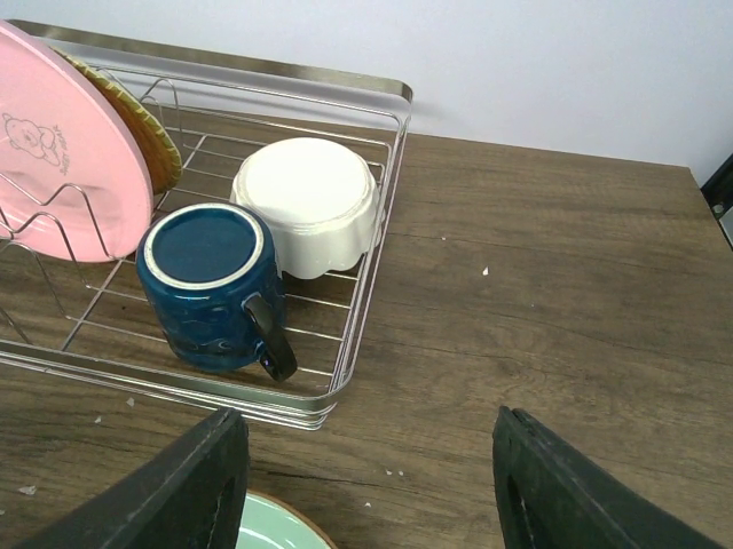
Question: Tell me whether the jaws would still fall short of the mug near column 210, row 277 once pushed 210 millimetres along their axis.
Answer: No.

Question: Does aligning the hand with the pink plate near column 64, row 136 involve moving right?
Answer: No.

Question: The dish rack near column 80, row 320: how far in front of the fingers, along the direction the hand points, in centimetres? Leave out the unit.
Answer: 23.3

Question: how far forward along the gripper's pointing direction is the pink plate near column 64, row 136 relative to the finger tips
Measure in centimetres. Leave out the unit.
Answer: 25.0

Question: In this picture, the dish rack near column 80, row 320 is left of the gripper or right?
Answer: left

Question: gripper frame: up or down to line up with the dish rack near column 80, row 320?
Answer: down

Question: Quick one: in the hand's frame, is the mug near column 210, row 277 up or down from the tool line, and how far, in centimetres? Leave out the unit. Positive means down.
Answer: 3.9

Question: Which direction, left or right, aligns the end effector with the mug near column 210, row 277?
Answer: left

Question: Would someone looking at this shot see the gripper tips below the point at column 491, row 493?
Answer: No.

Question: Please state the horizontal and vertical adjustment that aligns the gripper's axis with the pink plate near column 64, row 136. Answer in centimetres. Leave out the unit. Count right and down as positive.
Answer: [-21.7, -2.7]

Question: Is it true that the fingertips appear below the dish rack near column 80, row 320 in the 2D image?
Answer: Yes.

